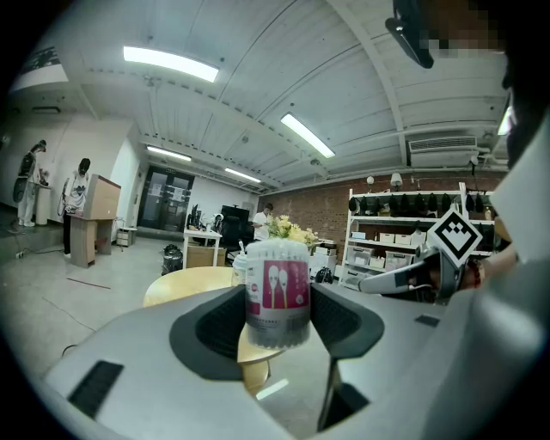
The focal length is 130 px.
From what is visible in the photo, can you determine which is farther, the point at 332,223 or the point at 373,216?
the point at 332,223

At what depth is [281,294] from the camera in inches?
2.97

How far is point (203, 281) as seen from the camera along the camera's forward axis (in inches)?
18.88

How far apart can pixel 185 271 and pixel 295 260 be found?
0.66 m

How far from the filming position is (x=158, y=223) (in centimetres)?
342.9

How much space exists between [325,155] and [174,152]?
339.4cm

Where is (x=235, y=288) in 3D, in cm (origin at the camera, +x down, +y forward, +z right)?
(4.7, 8.3, -2.8)

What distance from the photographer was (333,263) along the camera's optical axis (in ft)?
8.88

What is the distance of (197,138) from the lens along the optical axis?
2.57 m

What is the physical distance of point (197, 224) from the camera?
2.31 meters

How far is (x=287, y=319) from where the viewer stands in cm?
7.1

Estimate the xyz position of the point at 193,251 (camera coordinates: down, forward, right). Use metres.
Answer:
(0.471, 1.820, -1.271)

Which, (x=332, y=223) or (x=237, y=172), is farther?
(x=237, y=172)

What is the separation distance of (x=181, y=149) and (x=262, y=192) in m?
3.54

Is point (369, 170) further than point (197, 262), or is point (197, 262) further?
point (369, 170)

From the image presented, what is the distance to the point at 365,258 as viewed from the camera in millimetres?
1882

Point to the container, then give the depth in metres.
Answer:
[277, 292], 0.076 metres

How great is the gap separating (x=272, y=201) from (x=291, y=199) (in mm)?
1036
